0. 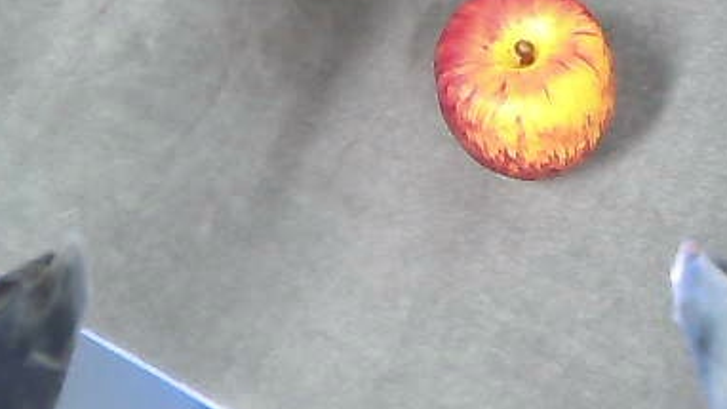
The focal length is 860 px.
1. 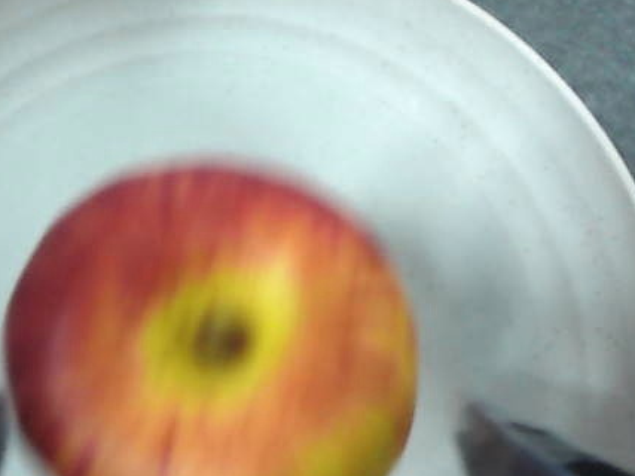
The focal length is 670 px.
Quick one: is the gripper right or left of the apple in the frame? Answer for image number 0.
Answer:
left
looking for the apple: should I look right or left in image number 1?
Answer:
left
